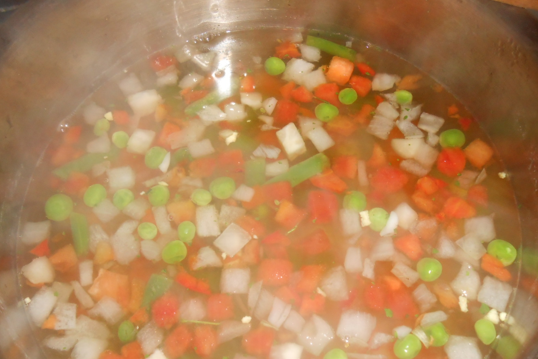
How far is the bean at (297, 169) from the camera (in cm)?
21.9
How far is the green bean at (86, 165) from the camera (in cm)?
22.1
